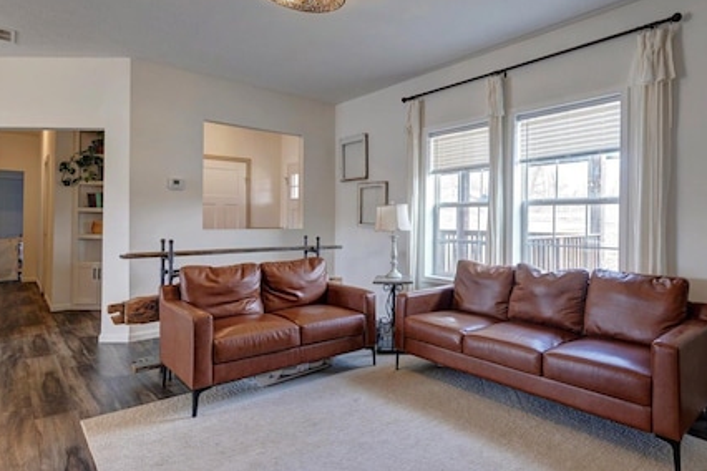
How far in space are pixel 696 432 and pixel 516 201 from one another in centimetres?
213

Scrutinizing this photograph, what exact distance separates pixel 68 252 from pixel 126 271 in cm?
238

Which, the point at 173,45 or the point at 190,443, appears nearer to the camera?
the point at 190,443

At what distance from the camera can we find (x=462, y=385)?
3.38 m

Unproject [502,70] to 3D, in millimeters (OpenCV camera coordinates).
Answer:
(1385, -1528, 3948)

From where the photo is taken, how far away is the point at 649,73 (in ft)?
9.27

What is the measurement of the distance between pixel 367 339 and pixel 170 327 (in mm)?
1477

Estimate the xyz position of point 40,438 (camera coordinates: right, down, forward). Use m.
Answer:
(-1.73, 1.14, 2.88)

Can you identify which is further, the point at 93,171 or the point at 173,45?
the point at 93,171

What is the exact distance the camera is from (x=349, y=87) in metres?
5.50

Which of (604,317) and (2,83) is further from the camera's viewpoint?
(2,83)

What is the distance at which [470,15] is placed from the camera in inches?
133

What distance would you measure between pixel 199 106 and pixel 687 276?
4.99 metres

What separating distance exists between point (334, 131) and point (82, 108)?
2867 mm

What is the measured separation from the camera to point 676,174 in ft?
9.24

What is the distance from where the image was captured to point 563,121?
11.6 ft

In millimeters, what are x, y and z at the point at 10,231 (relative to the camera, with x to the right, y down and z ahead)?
(-6518, -117, 9780)

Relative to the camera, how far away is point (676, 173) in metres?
2.81

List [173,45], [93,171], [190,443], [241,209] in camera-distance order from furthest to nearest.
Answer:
[241,209] → [93,171] → [173,45] → [190,443]

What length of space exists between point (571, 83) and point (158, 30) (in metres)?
3.51

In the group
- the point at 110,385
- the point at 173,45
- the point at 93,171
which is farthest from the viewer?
the point at 93,171

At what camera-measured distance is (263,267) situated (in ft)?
13.2

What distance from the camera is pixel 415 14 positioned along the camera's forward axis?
342cm
